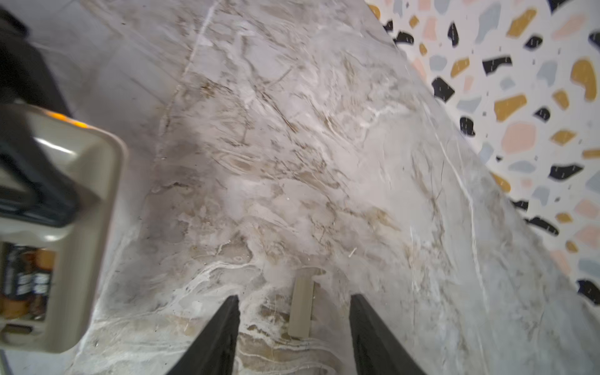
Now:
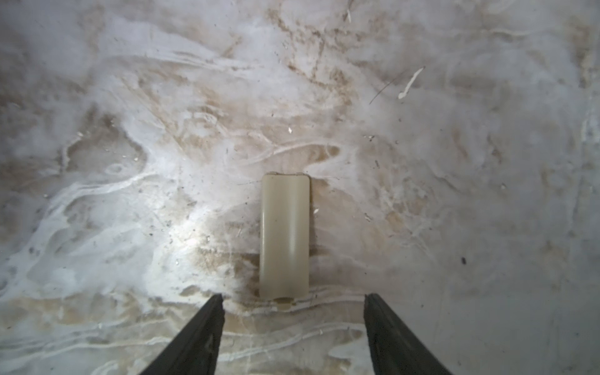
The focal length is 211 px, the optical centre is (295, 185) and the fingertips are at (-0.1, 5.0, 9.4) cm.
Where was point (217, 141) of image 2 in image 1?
[281, 257]
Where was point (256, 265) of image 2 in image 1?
[285, 319]
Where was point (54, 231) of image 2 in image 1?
[201, 281]
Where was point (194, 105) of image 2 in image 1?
[276, 240]
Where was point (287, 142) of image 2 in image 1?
[307, 263]
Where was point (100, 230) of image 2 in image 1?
[221, 285]
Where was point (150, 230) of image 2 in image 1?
[243, 290]
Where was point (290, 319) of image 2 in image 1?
[295, 355]
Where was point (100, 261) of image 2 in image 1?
[216, 301]
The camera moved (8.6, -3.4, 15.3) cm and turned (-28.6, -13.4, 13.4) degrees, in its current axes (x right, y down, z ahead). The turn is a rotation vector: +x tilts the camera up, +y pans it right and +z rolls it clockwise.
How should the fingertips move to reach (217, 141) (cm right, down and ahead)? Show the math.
In image 1: (281, 257)
Lens distortion: small
With the camera's turn undone = (281, 257) rotated by (28.6, 13.4, -13.4) degrees = (335, 145)
Shift in x = 335 - 217 = 118 px
Pixels from centre = 335 - 295 = 40 px
Depth = (focal length × move right - pixels from centre × move ahead) / shift = (211 × 8.6 - 40 × 15.3) / 118 = (1814.6 - 612) / 118 = 1202.6 / 118 = 10.2 cm
Right of the camera = (x - centre x) × depth / focal length = (217 - 295) × 10.2 / 211 = -3.8 cm
Down from the camera = (y - centre y) × depth / focal length = (141 - 185) × 10.2 / 211 = -2.1 cm
Offset = (right, down, depth) - fingertips = (-3.8, -2.1, 10.2) - (-0.1, 5.0, 9.4) = (-3.7, -7.1, 0.8) cm
Between the fingers? no
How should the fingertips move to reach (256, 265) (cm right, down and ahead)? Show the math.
In image 1: (285, 319)
Lens distortion: small
With the camera's turn undone = (285, 319) rotated by (28.6, 13.4, -13.4) degrees = (349, 195)
Shift in x = 349 - 256 = 93 px
Pixels from centre = 349 - 295 = 54 px
Depth = (focal length × move right - pixels from centre × move ahead) / shift = (211 × 8.6 - 54 × 15.3) / 93 = (1814.6 - 826.2) / 93 = 988.4 / 93 = 10.6 cm
Right of the camera ≈ -1.9 cm
Down from the camera ≈ 3.8 cm
Offset = (right, down, depth) - fingertips = (-1.9, 3.8, 10.6) - (-0.1, 5.0, 9.4) = (-1.8, -1.2, 1.2) cm
Between the fingers? no
